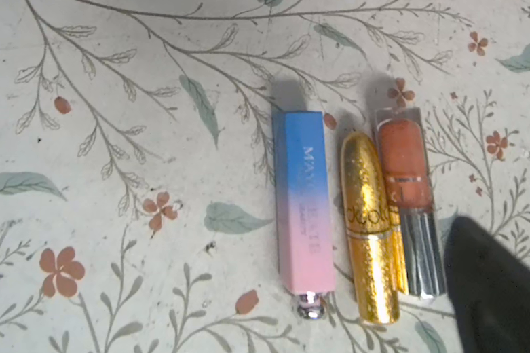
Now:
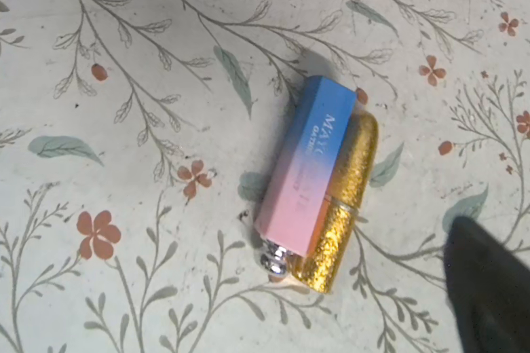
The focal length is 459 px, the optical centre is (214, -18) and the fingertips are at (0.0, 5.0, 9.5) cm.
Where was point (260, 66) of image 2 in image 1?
[226, 94]
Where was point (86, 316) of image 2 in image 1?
out of view
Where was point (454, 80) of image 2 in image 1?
[423, 102]
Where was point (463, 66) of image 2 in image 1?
[432, 88]
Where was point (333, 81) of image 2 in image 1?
[303, 109]
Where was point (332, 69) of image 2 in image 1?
[300, 95]
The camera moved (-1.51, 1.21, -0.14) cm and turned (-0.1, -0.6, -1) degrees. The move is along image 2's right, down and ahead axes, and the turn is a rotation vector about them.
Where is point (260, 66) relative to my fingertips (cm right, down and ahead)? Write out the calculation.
In image 1: (226, 94)
Lens distortion: small
Corrected for the turn = (226, 94) rotated by (0.1, 0.6, 1) degrees = (229, 93)
Parallax in x = 229 - 260 = -31 px
Pixels from centre = 229 - 214 = 15 px
Depth = (focal length * move right - pixels from centre * move ahead) / parallax = (459 * (-1.51) - 15 * (-0.14)) / (-31) = (-693.09 - (-2.1)) / (-31) = -690.99 / (-31) = 22.3 cm
Right of the camera: about 2.2 cm
Down from the camera: about 3.8 cm
Offset = (right, down, depth) - fingertips = (2.2, 3.8, 22.3) - (0.0, 5.0, 9.5) = (2.2, -1.2, 12.8) cm
Between the fingers? no
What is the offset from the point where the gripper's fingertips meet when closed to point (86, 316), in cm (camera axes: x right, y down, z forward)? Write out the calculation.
In image 1: out of view, so can't triangulate
Depth by eye: about 19.0 cm
Right of the camera: about -5.3 cm
Down from the camera: about 12.9 cm
Offset = (right, down, depth) - fingertips = (-5.3, 12.9, 19.0) - (0.0, 5.0, 9.5) = (-5.3, 7.9, 9.5) cm
Between the fingers? no
